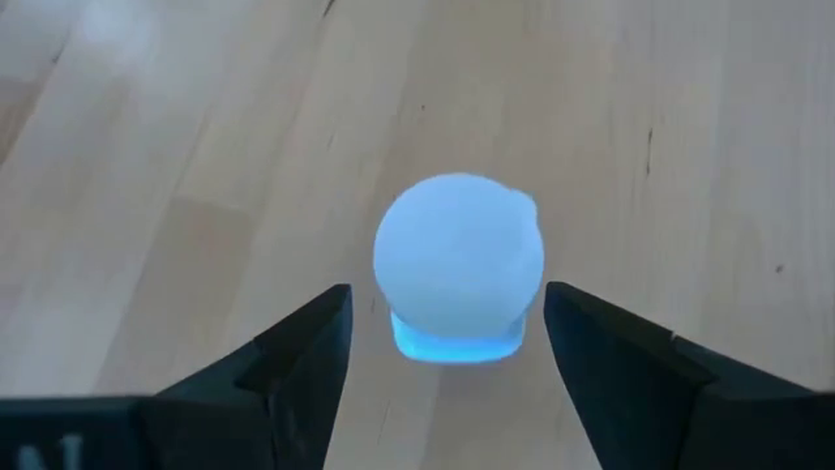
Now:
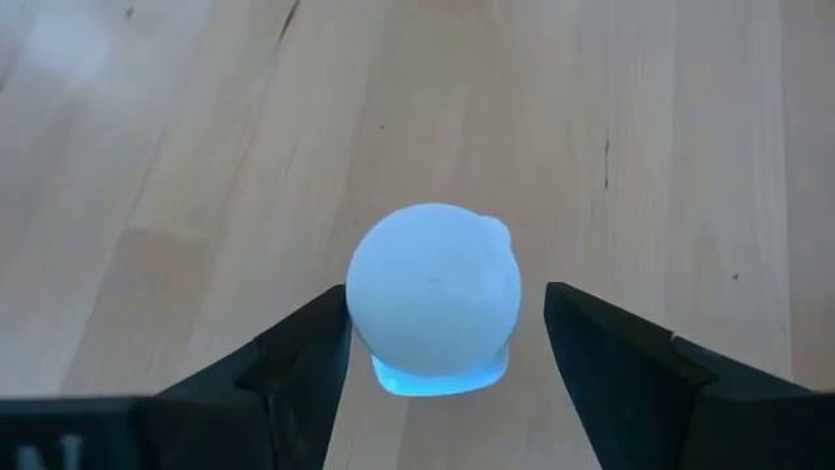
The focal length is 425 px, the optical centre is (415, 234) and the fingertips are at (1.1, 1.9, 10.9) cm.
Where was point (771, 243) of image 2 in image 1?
[816, 238]
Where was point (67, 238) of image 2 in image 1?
[115, 208]
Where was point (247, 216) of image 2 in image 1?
[288, 190]
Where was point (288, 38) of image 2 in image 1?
[330, 19]
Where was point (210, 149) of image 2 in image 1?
[254, 124]
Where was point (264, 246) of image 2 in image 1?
[303, 220]
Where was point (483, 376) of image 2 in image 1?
[499, 346]
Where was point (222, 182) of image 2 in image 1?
[265, 156]
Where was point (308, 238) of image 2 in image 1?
[345, 214]
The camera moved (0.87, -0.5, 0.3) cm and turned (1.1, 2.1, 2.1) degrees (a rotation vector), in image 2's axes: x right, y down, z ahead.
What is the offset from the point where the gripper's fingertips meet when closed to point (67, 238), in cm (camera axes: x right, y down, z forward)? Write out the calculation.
Match in image 1: (115, 208)
Lens distortion: small
Corrected for the turn = (115, 208) rotated by (-1.1, -2.1, -2.1) degrees = (91, 227)
Disparity in x = 91 - 67 = 24 px
Pixels from centre = 91 - 415 = -324 px
Depth = (focal length * move right - pixels from centre * move ahead) / disparity = (425 * 0.87 - (-324) * 0.3) / 24 = (369.75 - (-97.2)) / 24 = 466.95 / 24 = 19.5 cm
Right of the camera ~ -16.2 cm
Down from the camera ~ 0.2 cm
From the fingertips = (right, down, depth) - fingertips = (-16.2, 0.2, 19.5) - (1.1, 1.9, 10.9) = (-17.3, -1.7, 8.6) cm
If I closed now, would that point be between the fingertips? no
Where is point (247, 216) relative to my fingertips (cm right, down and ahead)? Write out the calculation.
Match in image 1: (288, 190)
Lens distortion: small
Corrected for the turn = (288, 190) rotated by (-1.1, -2.1, -2.1) degrees = (270, 203)
Disparity in x = 270 - 247 = 23 px
Pixels from centre = 270 - 415 = -145 px
Depth = (focal length * move right - pixels from centre * move ahead) / disparity = (425 * 0.87 - (-145) * 0.3) / 23 = (369.75 - (-43.5)) / 23 = 413.25 / 23 = 18.0 cm
Right of the camera = (x - centre x) * depth / focal length = (247 - 415) * 18.0 / 425 = -7.1 cm
Down from the camera = (y - centre y) * depth / focal length = (216 - 234) * 18.0 / 425 = -0.8 cm
From the fingertips = (right, down, depth) - fingertips = (-7.1, -0.8, 18.0) - (1.1, 1.9, 10.9) = (-8.2, -2.7, 7.1) cm
If I closed now, would that point be between the fingertips? no
